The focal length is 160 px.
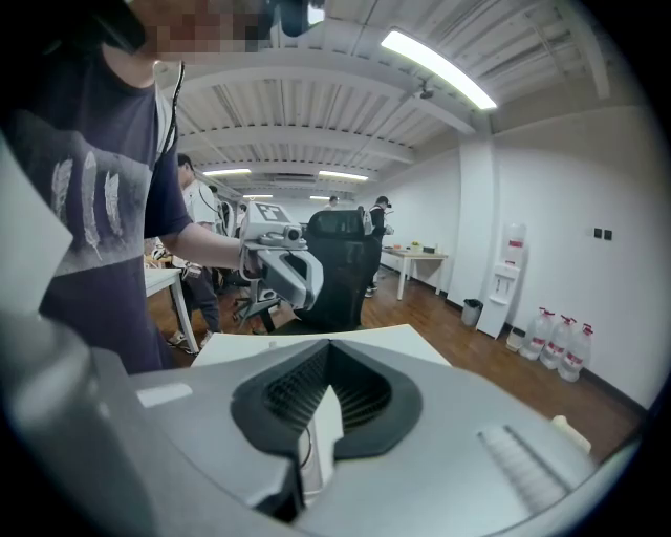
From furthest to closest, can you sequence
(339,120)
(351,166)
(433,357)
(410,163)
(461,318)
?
1. (351,166)
2. (410,163)
3. (339,120)
4. (461,318)
5. (433,357)

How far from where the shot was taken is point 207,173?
10.577 feet

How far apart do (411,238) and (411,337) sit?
3.138 metres

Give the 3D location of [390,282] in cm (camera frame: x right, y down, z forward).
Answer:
(114.8, 36.0, 307.6)

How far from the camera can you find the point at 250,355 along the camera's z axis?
334 millimetres

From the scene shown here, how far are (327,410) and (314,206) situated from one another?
5.185 m

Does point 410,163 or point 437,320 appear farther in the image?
point 410,163

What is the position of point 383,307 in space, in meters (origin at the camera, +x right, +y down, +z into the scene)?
(0.696, 0.605, 2.127)

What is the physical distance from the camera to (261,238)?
0.212 m

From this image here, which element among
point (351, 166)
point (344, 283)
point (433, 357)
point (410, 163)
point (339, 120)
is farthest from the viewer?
point (351, 166)

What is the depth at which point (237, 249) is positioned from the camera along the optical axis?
270 millimetres

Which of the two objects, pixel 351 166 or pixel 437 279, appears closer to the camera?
pixel 437 279

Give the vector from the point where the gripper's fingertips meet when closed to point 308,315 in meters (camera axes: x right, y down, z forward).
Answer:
(-0.143, 0.251, 0.817)

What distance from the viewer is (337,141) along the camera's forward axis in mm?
2434

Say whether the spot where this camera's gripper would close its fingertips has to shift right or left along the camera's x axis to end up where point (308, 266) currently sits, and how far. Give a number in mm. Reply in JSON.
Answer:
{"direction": "left", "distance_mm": 28}

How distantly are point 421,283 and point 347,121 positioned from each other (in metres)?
3.234

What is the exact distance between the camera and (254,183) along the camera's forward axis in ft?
13.851

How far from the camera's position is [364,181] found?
4988mm

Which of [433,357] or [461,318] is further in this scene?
[461,318]

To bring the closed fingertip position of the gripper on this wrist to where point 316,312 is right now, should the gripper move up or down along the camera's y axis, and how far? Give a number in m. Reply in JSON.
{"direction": "down", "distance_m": 0.221}

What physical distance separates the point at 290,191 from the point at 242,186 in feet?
5.274

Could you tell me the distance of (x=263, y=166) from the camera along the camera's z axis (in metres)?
3.502

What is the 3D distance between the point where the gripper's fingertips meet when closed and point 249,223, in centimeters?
18.0

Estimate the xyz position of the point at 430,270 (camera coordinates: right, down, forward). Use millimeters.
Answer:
(1798, 98, 2677)

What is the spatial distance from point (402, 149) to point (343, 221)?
3.113m

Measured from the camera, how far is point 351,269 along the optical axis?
0.818 meters

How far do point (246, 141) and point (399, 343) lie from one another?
10.897 feet
